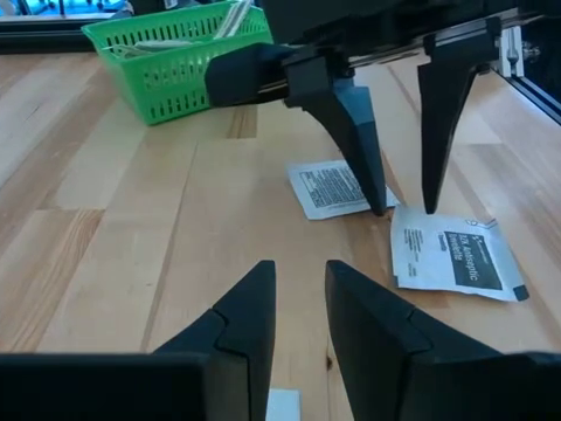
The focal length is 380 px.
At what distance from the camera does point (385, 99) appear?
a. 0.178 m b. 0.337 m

b. 0.337 m

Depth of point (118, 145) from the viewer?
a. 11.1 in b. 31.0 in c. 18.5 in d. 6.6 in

a. 11.1 in

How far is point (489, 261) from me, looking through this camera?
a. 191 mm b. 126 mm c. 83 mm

a. 191 mm

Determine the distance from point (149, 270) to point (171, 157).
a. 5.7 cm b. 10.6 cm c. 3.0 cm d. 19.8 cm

b. 10.6 cm

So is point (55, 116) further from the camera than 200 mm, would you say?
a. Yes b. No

a. Yes

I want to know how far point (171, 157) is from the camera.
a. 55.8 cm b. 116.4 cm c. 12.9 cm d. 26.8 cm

d. 26.8 cm

